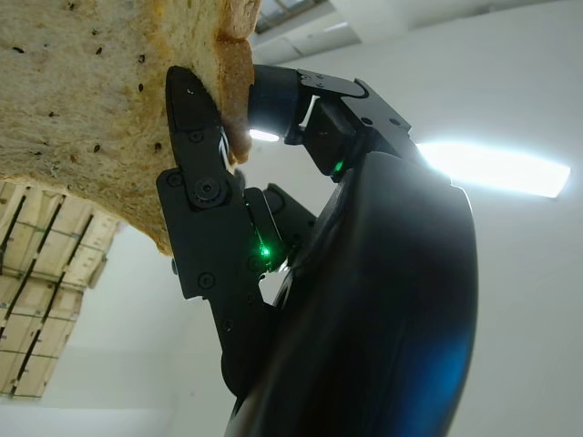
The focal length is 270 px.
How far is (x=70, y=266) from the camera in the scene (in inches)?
118.96

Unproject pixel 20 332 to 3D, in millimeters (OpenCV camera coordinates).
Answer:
(-2622, 1170, 2664)

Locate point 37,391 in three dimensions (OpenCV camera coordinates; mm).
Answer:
(-2706, 1935, 2921)

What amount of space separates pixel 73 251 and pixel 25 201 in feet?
2.209

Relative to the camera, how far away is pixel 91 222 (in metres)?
3.004

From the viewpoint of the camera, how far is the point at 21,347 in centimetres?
271.0

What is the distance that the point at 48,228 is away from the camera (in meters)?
2.880

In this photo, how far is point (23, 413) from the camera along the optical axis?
9.575 ft

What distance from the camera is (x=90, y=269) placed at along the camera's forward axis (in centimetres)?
311.6

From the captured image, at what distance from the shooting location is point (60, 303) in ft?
9.367

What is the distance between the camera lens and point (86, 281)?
3.142 metres

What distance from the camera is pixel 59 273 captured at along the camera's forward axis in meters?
3.015

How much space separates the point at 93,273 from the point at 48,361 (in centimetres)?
99.2

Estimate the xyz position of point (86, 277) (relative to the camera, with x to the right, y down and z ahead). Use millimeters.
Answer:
(-2256, 706, 3124)
